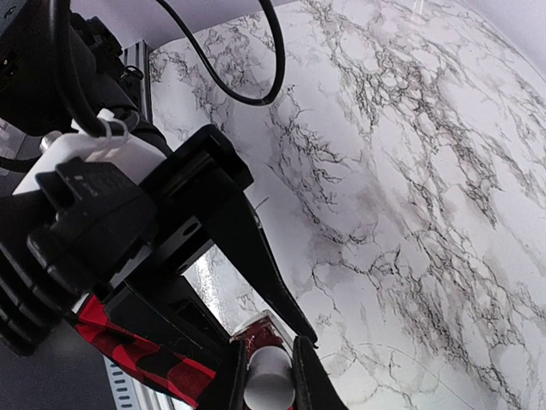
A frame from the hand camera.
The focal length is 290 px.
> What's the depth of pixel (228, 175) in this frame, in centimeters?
Pixel (228, 175) sits about 12.3 centimeters away.
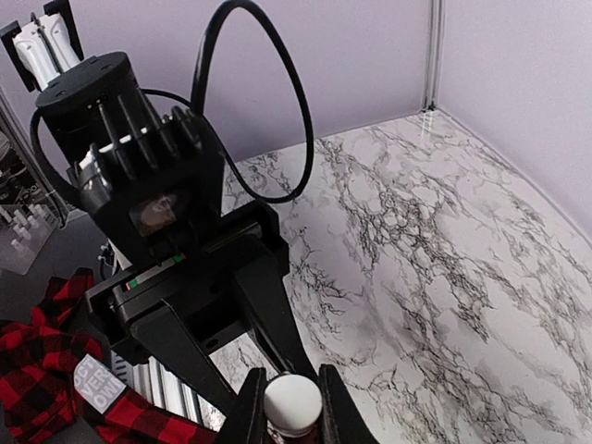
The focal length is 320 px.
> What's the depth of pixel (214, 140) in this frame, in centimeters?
Pixel (214, 140) sits about 7.4 centimeters away.
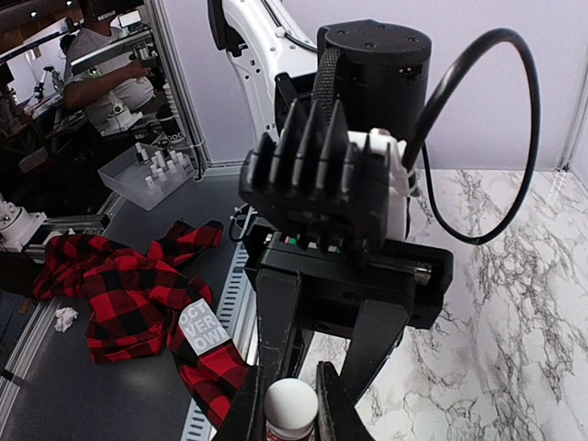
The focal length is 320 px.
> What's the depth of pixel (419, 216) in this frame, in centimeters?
Pixel (419, 216) sits about 57.8 centimeters away.
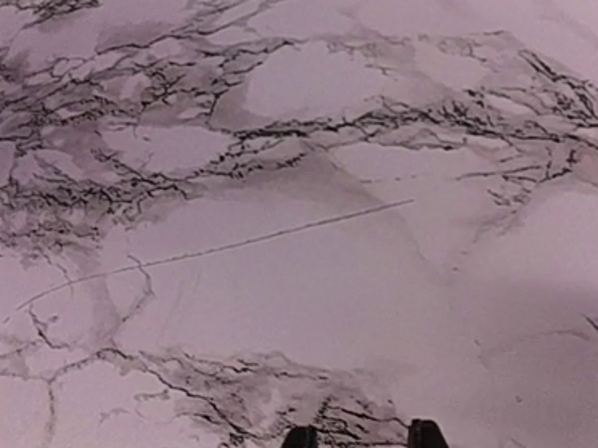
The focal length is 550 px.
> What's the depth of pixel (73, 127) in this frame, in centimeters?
Pixel (73, 127) sits about 27.7 centimeters away.
